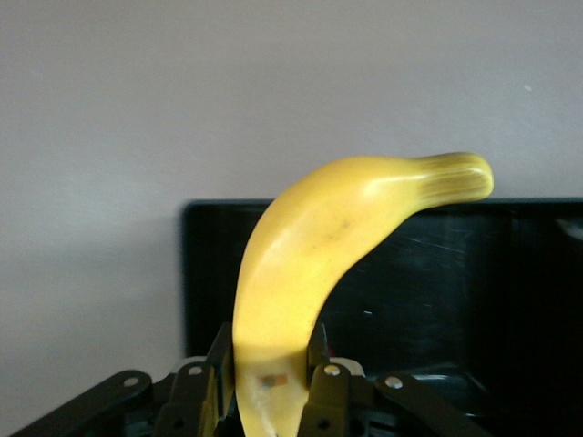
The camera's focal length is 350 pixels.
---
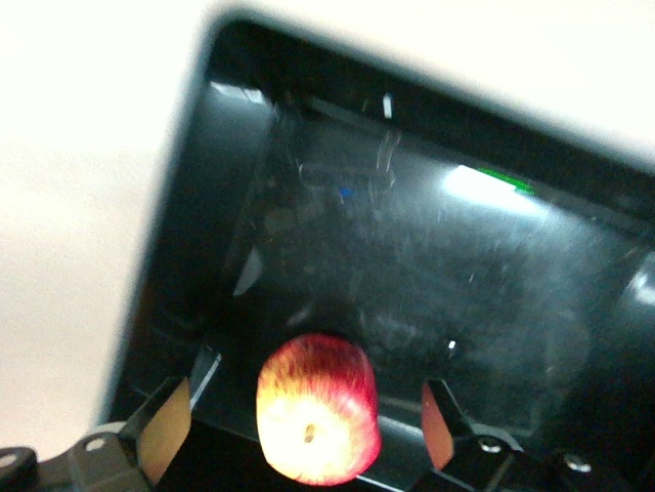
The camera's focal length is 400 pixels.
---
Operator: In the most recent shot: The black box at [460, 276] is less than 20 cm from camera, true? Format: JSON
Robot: {"estimate": false}
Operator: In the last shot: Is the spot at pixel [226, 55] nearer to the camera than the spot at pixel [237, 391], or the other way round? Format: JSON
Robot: {"estimate": "spot at pixel [226, 55]"}
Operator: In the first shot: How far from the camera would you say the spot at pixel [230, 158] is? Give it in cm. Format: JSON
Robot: {"estimate_cm": 35.4}
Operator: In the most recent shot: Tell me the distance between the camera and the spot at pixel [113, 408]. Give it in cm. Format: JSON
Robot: {"estimate_cm": 16.8}
